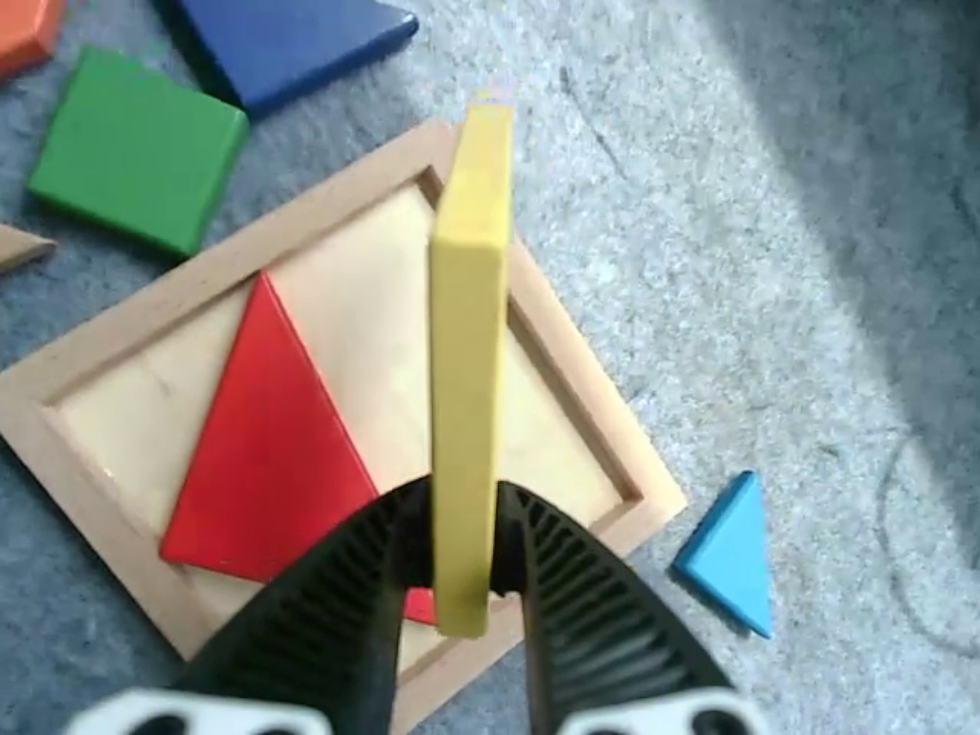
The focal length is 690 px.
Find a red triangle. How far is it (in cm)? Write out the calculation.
Location: (262, 443)
Edges: (208, 413), (368, 471)
Apparent size = sqrt((368 - 208)^2 + (471 - 413)^2) = 170 px
Physical size: about 3.8 cm
Distance = focal length * physical size / apparent size = 690 * 3.8 / 170 = 15.4 cm
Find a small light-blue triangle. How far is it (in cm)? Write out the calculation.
Location: (729, 553)
Edges: (671, 563), (766, 553)
Apparent size = sqrt((766 - 671)^2 + (563 - 553)^2) = 96 px
Physical size: about 2.7 cm
Distance = focal length * physical size / apparent size = 690 * 2.7 / 96 = 19.4 cm
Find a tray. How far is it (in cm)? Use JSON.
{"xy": [602, 412], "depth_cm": 18.1}
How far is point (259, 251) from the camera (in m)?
0.158
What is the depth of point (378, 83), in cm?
17.4
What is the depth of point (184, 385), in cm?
16.0
